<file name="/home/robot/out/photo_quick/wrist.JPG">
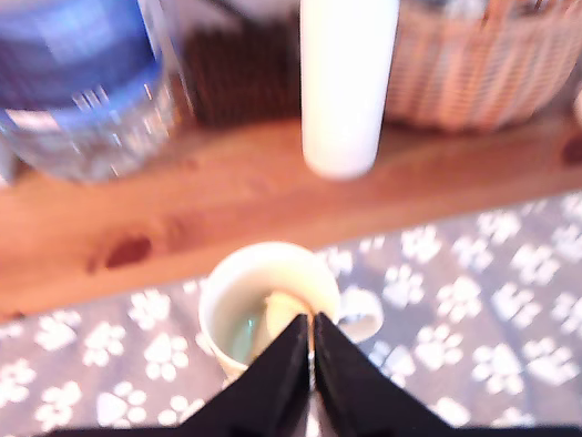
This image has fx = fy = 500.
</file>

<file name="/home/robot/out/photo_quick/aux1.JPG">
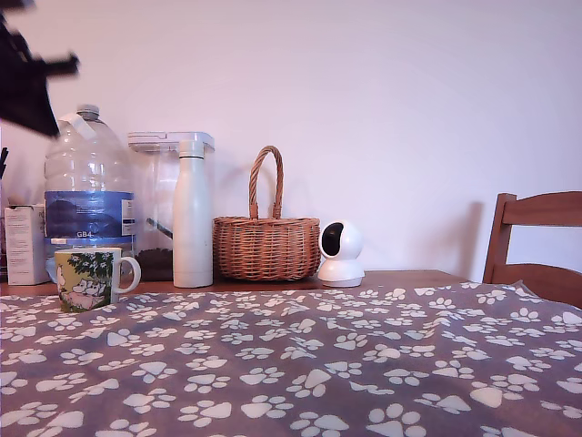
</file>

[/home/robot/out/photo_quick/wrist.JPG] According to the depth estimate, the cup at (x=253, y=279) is 33.1cm from the camera.
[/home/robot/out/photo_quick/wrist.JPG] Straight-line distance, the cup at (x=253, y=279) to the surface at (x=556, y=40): 29.3cm.
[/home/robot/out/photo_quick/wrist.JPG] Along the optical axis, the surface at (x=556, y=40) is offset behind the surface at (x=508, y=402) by 6.0cm.
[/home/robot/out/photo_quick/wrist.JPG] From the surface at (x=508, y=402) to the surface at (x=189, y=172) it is 31.3cm.
